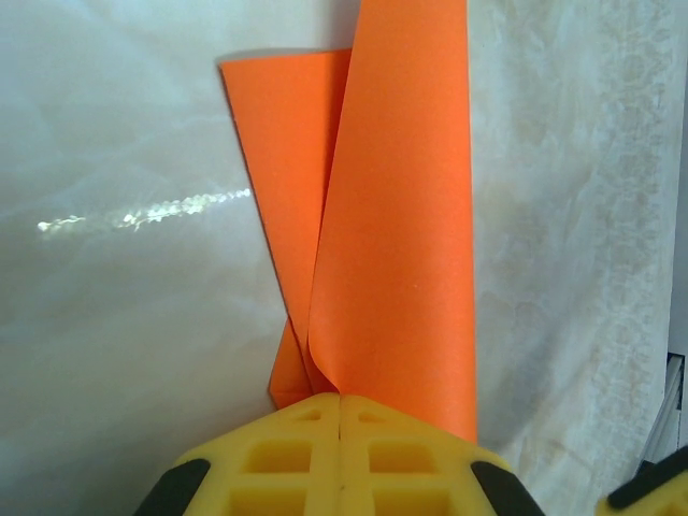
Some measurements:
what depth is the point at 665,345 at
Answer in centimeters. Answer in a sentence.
The range from the camera to the point at 665,345 is 44.8 centimeters.
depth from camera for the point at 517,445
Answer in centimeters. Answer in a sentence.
Relative to the camera, the point at 517,445 sits at a depth of 18.2 centimeters.
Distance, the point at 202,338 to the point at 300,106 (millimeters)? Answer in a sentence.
Going straight from the point at 202,338 to the point at 300,106 covers 48 millimeters.
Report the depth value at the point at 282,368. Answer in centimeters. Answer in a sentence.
The distance between the lens and the point at 282,368 is 8.7 centimeters.
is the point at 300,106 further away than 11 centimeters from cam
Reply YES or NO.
NO
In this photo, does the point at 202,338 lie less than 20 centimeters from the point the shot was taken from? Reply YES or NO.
YES
